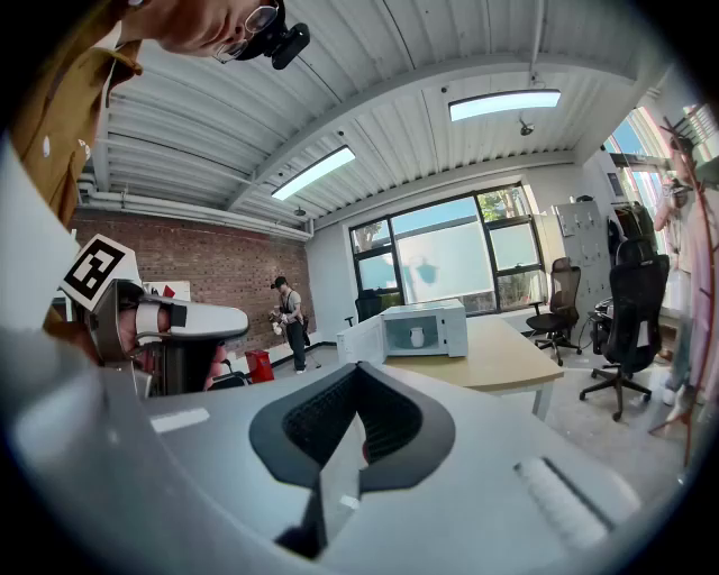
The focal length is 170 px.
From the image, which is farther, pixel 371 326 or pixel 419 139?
pixel 419 139

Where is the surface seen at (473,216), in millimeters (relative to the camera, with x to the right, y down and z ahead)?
(1987, -1182, 2562)

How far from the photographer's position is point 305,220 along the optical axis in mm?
3576

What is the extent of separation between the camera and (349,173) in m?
2.291

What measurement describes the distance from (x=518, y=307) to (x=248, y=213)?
16.650ft

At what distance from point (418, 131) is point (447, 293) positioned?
2513 millimetres

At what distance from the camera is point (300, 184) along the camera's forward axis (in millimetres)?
1818

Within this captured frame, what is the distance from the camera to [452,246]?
277.3 centimetres

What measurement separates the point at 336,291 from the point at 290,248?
139.3 centimetres

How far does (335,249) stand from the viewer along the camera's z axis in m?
3.590

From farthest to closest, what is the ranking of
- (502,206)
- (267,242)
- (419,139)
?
(267,242), (502,206), (419,139)

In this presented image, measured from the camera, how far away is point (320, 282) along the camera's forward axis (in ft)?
12.446

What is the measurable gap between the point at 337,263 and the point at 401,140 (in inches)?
98.42

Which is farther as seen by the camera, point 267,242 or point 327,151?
point 267,242

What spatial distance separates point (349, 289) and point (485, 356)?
9.583ft

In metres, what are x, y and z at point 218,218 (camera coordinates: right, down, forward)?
(-2.152, -0.983, 2.042)

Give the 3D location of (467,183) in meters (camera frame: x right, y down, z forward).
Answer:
(1.774, -1.651, 2.304)

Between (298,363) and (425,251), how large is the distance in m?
2.874

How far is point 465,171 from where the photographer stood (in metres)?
2.206

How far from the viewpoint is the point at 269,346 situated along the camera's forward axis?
275.7 cm

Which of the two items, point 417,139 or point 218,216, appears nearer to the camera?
point 417,139

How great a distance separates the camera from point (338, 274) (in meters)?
3.566

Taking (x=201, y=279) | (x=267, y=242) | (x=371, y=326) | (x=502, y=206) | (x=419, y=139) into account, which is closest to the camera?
(x=371, y=326)
